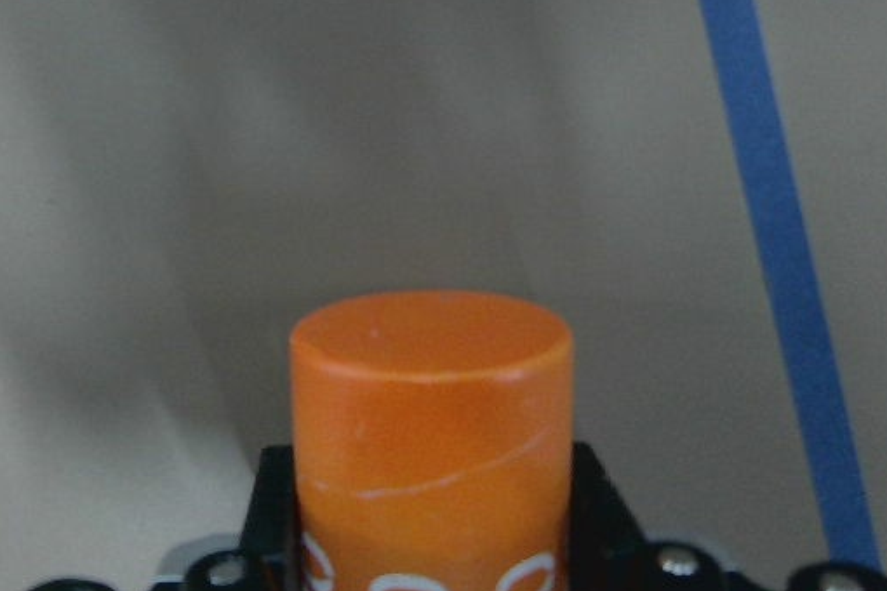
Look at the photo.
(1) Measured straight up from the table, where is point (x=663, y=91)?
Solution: 0.0 centimetres
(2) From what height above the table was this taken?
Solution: 15.2 centimetres
